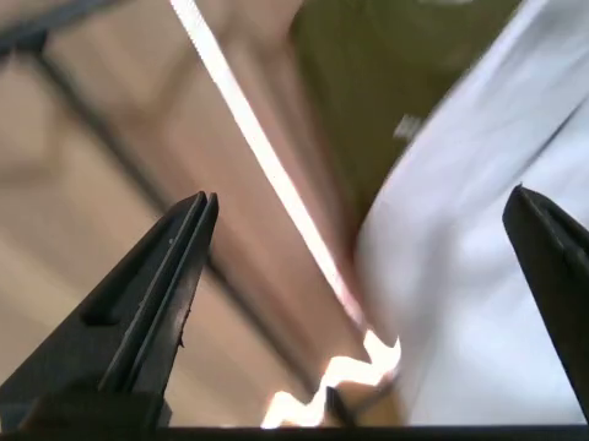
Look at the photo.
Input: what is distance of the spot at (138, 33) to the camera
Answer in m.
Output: about 0.496 metres
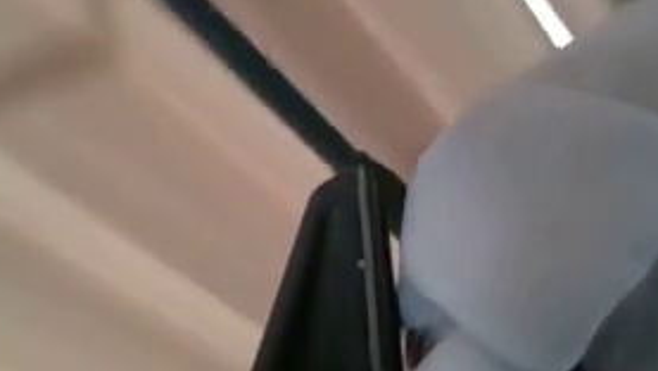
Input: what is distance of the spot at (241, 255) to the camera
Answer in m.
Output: about 0.707 metres
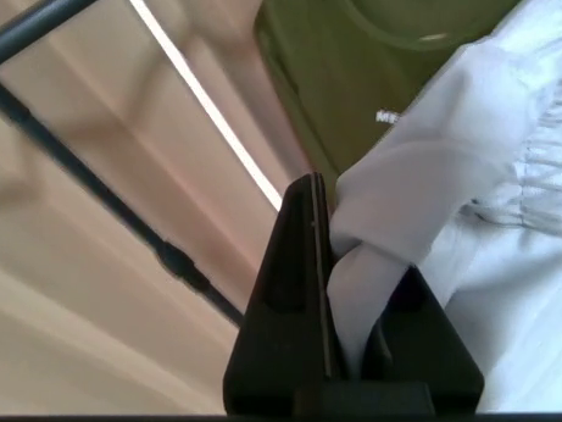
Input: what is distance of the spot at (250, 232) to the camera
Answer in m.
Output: about 0.726 metres
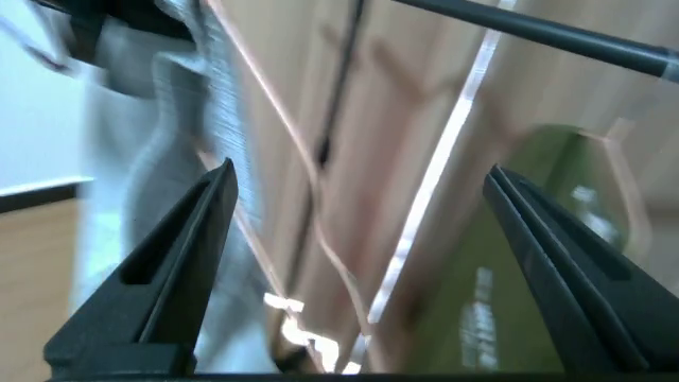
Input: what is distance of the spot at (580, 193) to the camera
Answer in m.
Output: about 0.370 metres
